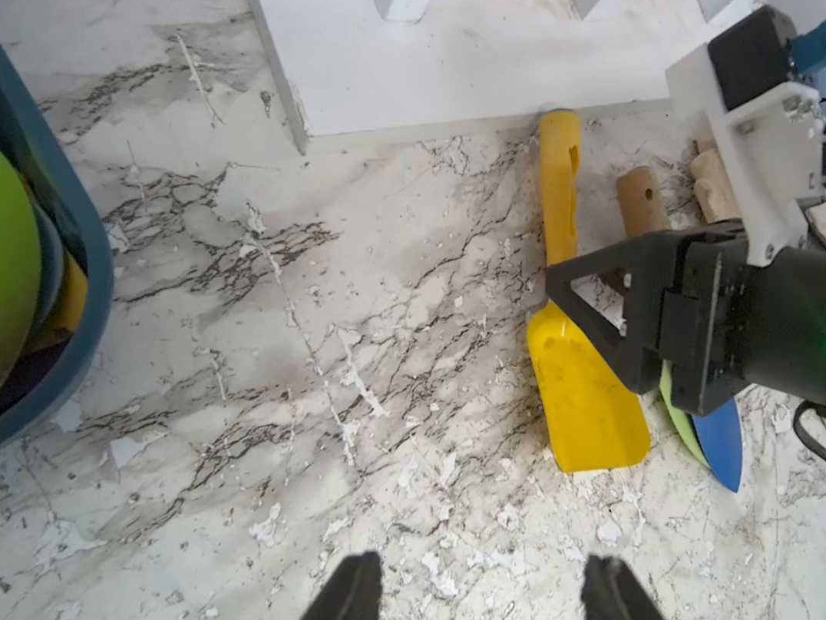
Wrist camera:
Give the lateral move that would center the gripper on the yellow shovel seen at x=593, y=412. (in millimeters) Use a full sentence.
To line the gripper up with the yellow shovel seen at x=593, y=412, it needs to move 55 millimeters to the right.
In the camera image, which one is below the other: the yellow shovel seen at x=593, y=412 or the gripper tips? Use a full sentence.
The gripper tips appear below the yellow shovel seen at x=593, y=412 in the camera image.
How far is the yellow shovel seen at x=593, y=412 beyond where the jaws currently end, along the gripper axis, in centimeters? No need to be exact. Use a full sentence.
The approach-axis offset between the TCP and the yellow shovel seen at x=593, y=412 is 14 centimeters.
